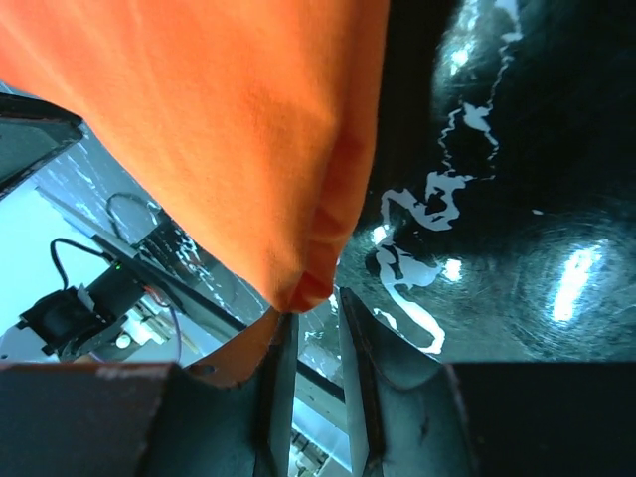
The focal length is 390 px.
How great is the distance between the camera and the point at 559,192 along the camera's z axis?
7.4 cm

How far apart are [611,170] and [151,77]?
0.361 ft

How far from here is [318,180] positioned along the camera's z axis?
9.0 centimetres

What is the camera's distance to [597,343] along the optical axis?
96mm

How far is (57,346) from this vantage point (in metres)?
0.471

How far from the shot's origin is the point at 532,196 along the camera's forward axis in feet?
0.257

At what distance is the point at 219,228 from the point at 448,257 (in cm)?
7.1

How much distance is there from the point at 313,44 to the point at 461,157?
3.8 cm

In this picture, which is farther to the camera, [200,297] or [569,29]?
[200,297]

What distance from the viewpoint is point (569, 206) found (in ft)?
0.246

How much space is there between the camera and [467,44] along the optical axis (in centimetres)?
6.5

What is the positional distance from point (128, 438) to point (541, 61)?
0.240 ft

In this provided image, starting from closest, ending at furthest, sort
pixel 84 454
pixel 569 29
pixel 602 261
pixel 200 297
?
1. pixel 84 454
2. pixel 569 29
3. pixel 602 261
4. pixel 200 297

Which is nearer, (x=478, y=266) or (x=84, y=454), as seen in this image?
(x=84, y=454)

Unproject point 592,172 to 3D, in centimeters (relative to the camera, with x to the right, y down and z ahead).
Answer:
(4.8, -1.2, 6.8)

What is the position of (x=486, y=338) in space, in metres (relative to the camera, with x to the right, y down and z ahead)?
(0.054, 0.031, 0.126)

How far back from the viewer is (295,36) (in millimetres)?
68
